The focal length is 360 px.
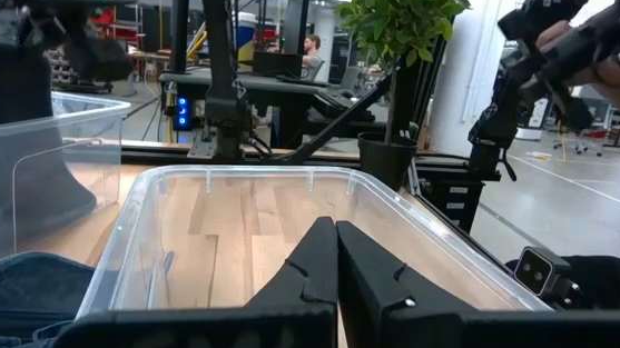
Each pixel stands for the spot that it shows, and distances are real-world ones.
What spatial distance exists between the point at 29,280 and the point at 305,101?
929mm

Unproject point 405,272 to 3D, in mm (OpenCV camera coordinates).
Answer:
(19, 20, 72)

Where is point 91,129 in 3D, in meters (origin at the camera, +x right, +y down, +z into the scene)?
(-0.303, -0.062, 0.494)

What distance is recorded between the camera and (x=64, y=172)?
1.520 feet

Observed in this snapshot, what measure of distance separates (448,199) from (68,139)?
870 millimetres

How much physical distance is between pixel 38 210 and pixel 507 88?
96.1cm

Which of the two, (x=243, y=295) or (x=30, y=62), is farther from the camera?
(x=30, y=62)

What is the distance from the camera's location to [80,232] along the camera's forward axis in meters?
0.48

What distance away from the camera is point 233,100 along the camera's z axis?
68.7 cm

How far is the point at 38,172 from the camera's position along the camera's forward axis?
42.5cm

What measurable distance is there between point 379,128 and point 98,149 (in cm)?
67.6

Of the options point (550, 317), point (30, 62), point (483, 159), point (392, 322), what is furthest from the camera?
point (483, 159)

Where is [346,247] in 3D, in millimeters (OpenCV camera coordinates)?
(9, 17, 85)

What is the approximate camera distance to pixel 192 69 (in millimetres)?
1205

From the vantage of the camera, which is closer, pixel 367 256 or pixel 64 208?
pixel 367 256

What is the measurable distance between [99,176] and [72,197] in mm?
55

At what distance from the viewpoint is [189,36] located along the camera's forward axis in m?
1.15

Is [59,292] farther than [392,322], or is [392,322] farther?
[59,292]

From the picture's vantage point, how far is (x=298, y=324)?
35 mm

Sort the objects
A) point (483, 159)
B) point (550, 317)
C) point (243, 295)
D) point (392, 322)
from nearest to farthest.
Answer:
1. point (550, 317)
2. point (392, 322)
3. point (243, 295)
4. point (483, 159)

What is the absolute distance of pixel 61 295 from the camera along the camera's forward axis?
12.97 inches

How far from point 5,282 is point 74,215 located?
0.20 metres

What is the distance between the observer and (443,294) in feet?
0.21
